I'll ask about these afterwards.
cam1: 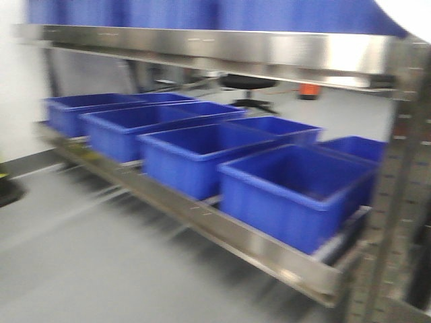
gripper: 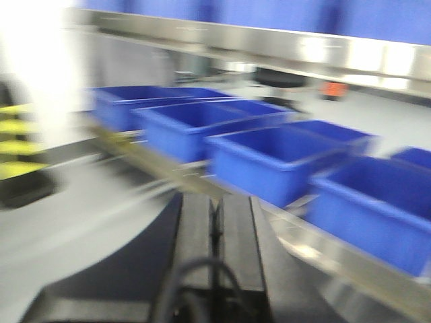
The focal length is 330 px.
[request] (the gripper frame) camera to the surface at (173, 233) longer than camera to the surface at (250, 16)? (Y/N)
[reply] N.
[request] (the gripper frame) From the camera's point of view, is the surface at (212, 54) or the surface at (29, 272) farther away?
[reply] The surface at (29, 272).
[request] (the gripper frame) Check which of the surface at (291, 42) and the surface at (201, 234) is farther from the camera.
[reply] The surface at (291, 42).
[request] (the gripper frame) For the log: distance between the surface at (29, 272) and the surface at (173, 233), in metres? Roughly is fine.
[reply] Approximately 1.50 m.
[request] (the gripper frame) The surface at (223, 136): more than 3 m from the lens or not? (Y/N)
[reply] N.
